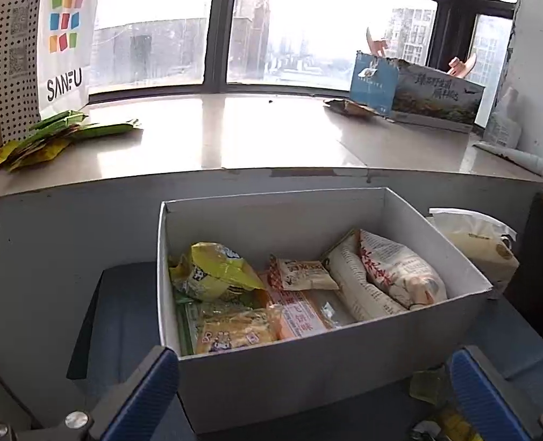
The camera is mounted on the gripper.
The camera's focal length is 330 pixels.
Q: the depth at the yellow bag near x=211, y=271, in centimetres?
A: approximately 32.5 cm
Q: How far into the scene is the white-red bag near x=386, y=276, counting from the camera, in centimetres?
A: approximately 34.3 cm
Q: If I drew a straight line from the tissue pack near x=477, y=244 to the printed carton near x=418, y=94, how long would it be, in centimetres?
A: approximately 49.3 cm
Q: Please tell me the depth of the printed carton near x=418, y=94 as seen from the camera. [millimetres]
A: approximately 728 mm
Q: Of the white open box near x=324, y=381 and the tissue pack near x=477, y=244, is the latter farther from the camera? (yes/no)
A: yes
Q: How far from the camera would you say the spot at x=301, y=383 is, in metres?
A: approximately 0.240 m
